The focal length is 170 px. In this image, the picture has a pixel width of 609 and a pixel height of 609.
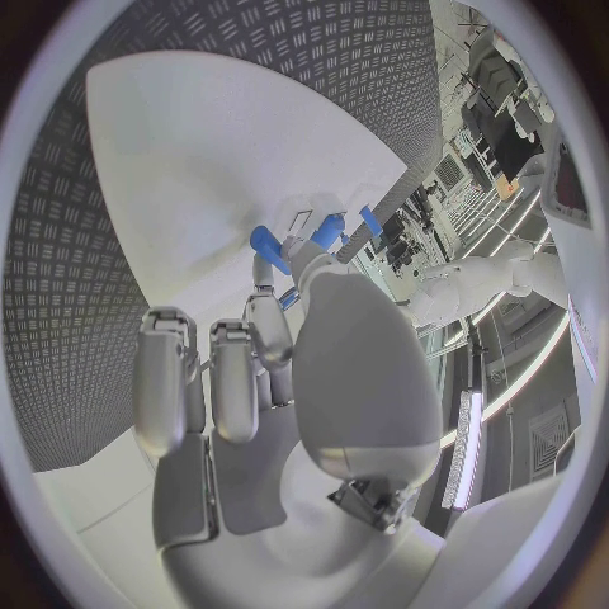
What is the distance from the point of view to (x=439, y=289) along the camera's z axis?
285 millimetres

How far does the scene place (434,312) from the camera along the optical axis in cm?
28.7

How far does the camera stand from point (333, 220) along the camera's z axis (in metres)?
0.144

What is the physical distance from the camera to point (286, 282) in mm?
308

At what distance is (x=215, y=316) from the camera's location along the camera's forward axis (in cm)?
19.0
